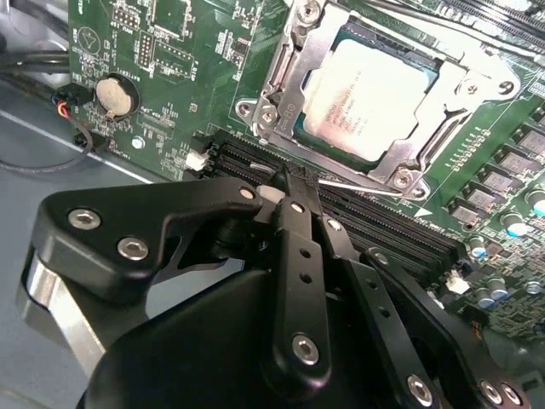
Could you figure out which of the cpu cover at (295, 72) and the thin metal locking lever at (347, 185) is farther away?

the thin metal locking lever

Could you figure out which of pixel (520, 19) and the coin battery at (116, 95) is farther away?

the coin battery at (116, 95)

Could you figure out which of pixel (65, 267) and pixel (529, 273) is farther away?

pixel (529, 273)

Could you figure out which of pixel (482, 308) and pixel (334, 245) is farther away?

pixel (482, 308)

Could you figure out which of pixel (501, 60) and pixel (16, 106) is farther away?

pixel (16, 106)

